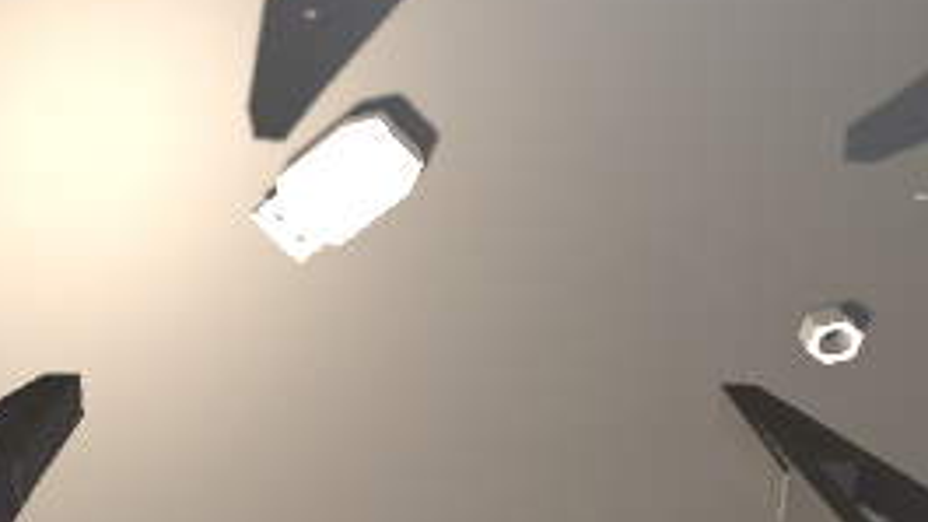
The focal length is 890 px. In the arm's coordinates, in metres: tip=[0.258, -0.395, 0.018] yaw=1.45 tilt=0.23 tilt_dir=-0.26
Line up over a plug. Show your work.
Plug: at (341, 183)
Spot straight below the gripper: (406, 227)
Error right in the image: about -0.012 m
Error up in the image: about 0.014 m
Image right, in the arm's axes = (cos(yaw), sin(yaw)) = (cos(1.45), sin(1.45)) = (0.121, 0.993)
Image up, in the arm's axes = (-sin(yaw), cos(yaw)) = (-0.993, 0.121)
Move = error right * image right + error up * image up = -0.012 * (0.121, 0.993) + 0.014 * (-0.993, 0.121) = (-0.015, -0.010) m
New position = tip + move = (0.258, -0.395) + (-0.015, -0.010) = (0.243, -0.405) m
Distance to move = sqrt((-0.015)^2 + (-0.010)^2) = 0.018 m
Lined up before the move (within 0.02 m)? 0.018 < 0.02, so yes
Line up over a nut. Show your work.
Nut: at (838, 341)
Spot straight below the gripper: (406, 227)
Error right in the image: about 0.090 m
Error up in the image: about -0.023 m
Image right, in the arm's axes = (cos(yaw), sin(yaw)) = (cos(1.45), sin(1.45)) = (0.121, 0.993)
Image up, in the arm's axes = (-sin(yaw), cos(yaw)) = (-0.993, 0.121)
Move = error right * image right + error up * image up = 0.090 * (0.121, 0.993) + (-0.023) * (-0.993, 0.121) = (0.034, 0.087) m
New position = tip + move = (0.258, -0.395) + (0.034, 0.087) = (0.292, -0.308) m
Distance to move = sqrt(0.034^2 + 0.087^2) = 0.093 m
Lined up before the move (within 0.02 m)? 0.093 >= 0.02, so no
